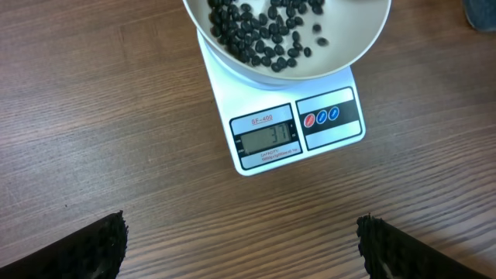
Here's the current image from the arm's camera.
Is the scale at 290,122 at a distance of less than 400 millimeters from the tips of the gripper fingers? Yes or no?
Answer:
Yes.
fingertips to the display at 269,136 under 90 millimeters? Yes or no?
Answer:
No.
